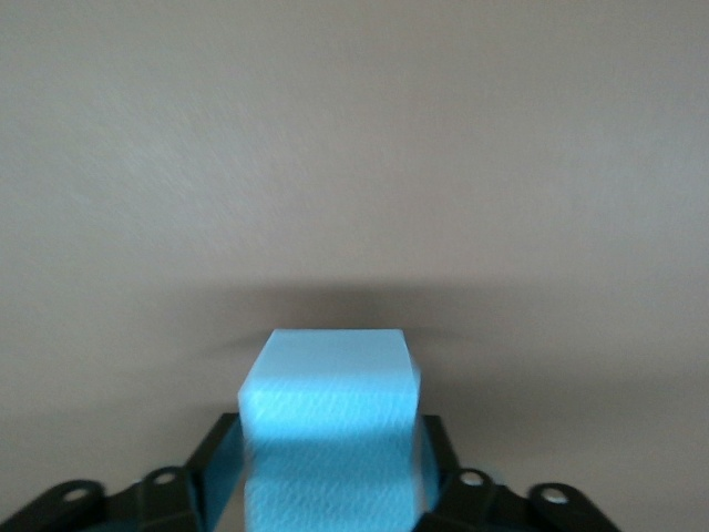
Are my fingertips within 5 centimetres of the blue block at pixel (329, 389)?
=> Yes.
